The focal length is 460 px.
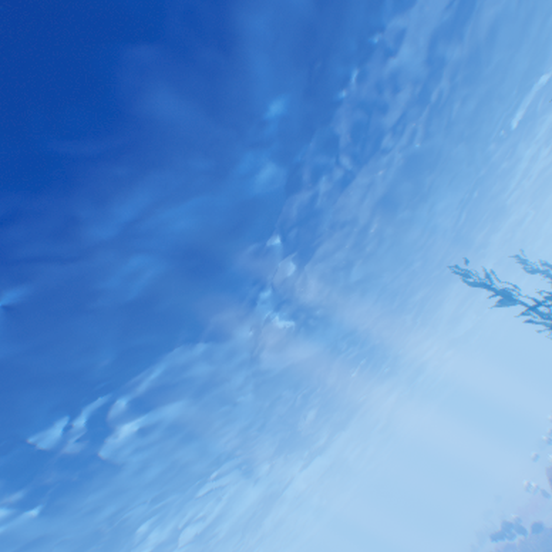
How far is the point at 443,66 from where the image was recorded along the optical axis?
50.6 feet

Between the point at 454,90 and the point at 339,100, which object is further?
the point at 454,90

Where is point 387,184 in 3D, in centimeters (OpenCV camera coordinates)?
(433, -355, 1765)

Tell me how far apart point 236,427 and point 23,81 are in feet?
58.1

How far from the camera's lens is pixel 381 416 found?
47.4m

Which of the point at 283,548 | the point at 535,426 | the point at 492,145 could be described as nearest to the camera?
the point at 492,145

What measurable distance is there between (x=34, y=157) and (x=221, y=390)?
1229cm

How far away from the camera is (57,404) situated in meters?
11.9

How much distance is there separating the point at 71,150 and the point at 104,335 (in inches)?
201

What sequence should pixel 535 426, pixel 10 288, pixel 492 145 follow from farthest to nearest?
pixel 535 426 → pixel 492 145 → pixel 10 288

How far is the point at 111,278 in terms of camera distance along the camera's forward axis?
10.6 meters

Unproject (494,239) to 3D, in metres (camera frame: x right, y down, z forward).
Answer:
(17.26, -2.87, 36.04)

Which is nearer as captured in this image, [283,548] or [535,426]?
[283,548]

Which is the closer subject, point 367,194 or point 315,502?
point 367,194

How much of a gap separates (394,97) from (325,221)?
4524 millimetres

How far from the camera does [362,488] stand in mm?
74837

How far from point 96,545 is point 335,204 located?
16.4 meters

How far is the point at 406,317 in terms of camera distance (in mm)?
31224

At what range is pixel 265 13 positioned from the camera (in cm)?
936

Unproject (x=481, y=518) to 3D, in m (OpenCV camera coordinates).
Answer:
(20.80, 24.50, 46.12)

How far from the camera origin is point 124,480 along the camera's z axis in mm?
16751

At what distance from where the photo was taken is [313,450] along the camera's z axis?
1377 inches

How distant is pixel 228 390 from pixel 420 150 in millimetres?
12244
